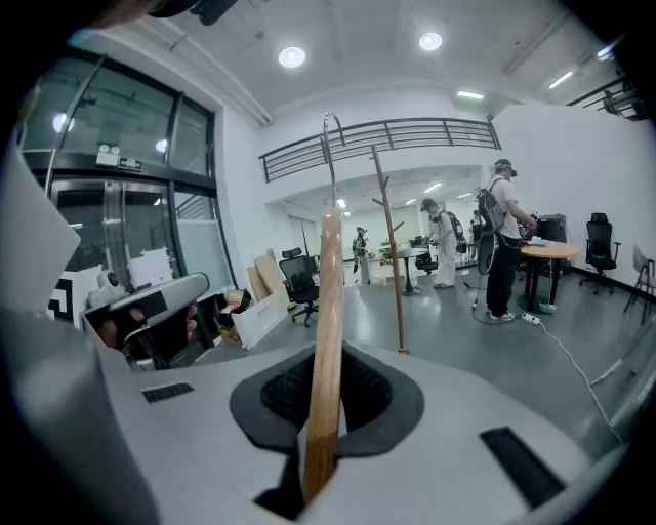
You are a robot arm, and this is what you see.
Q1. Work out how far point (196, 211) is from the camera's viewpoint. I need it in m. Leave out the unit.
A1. 2.45

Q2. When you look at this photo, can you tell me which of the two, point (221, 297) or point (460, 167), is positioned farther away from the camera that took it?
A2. point (460, 167)

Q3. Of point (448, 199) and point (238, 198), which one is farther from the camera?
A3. point (448, 199)

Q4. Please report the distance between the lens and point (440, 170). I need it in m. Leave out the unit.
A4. 3.27

